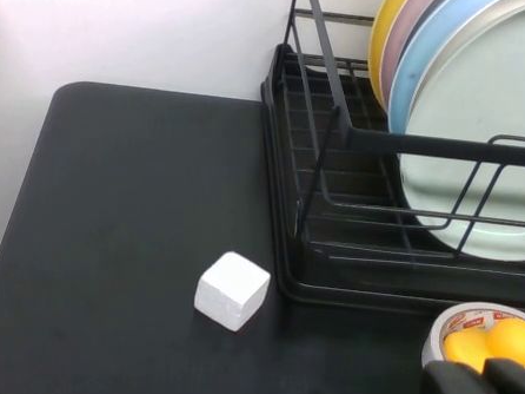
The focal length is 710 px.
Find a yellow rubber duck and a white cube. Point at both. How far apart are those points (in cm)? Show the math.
Yellow rubber duck: at (493, 345), depth ≈ 43.8 cm
White cube: at (232, 289), depth ≈ 45.2 cm
Offset in the image plane ≈ 16.2 cm
Depth offset = 45.2 − 43.8 = 1.4 cm
Straight-line distance = √(offset in the image plane² + depth offset²) = √(16.2² + 1.4²) = 16.3 cm
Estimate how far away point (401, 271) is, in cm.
49.3
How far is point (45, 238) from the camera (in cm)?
51.4
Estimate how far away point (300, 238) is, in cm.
48.7
